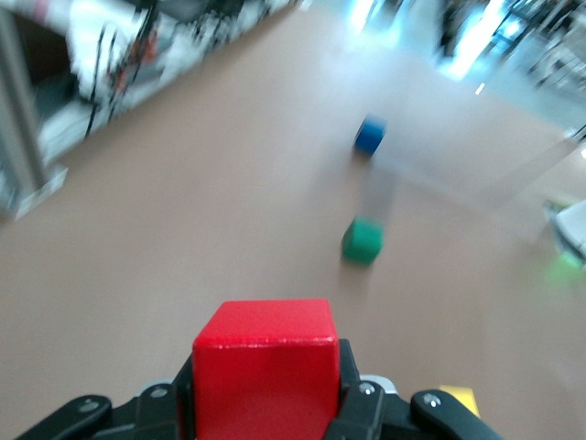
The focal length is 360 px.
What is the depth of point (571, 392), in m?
0.546
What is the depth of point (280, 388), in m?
0.122
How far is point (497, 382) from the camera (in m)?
0.515
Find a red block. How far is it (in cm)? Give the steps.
Location: (267, 355)
Edges: (193, 369), (339, 369)
Size in pixels = 339 - 193 = 146 px
True size ≈ 5.0 cm
Depth = focal length * true size / size in pixels = 360 * 5.0 / 146 = 12.3 cm
